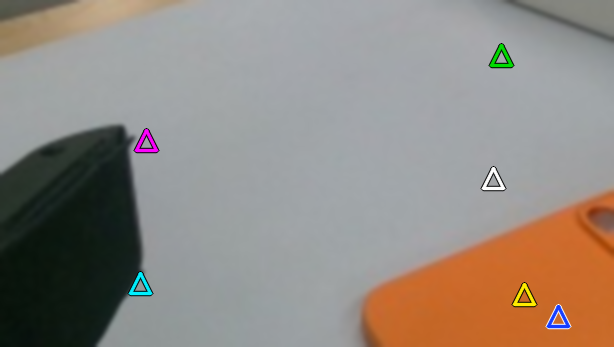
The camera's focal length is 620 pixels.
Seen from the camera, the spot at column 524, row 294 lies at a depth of 9 in.
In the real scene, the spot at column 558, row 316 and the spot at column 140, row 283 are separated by 6 in, point to point.
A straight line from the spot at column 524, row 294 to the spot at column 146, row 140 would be 8 in long.
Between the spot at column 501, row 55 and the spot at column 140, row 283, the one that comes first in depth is the spot at column 140, row 283.
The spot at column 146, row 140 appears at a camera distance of 13 in.
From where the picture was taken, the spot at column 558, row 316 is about 9 in away.
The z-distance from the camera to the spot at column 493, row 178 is 12 in.
